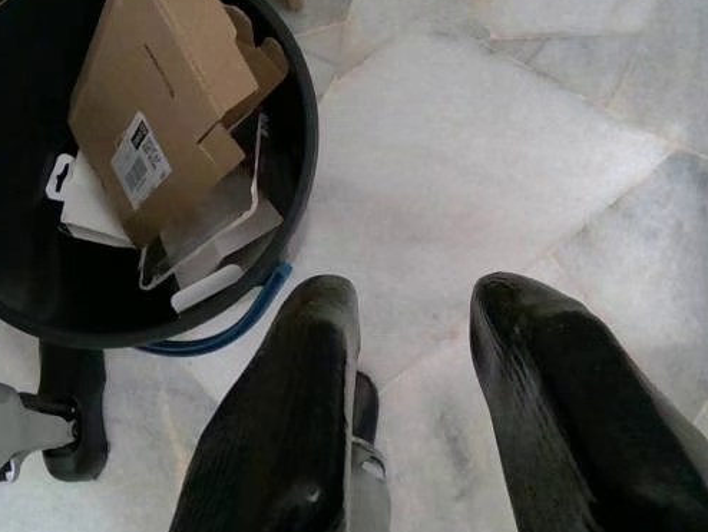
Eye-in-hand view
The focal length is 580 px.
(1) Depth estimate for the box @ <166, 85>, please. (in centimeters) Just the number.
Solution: 36.9
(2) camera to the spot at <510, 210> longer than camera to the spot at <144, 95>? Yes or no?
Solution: yes
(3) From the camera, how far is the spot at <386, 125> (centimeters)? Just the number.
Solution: 65.7
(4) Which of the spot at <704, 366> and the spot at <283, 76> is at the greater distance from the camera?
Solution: spot at <704, 366>
